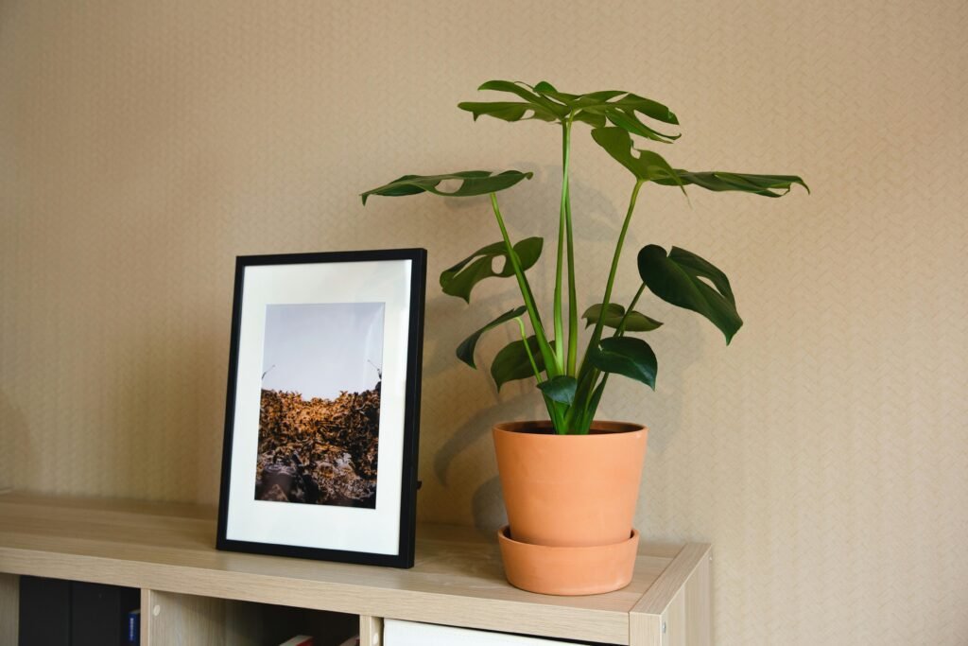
Which is the bigger of the two objects in reality, the black picture frame at (x=386, y=381) or the monstera plant at (x=571, y=382)? The monstera plant.
Figure out the length of the framed photograph at (x=325, y=406). I need it in metres. 0.34 meters.
What depth does the camera see the black picture frame at (x=386, y=381) at, in metres? 1.40 meters.
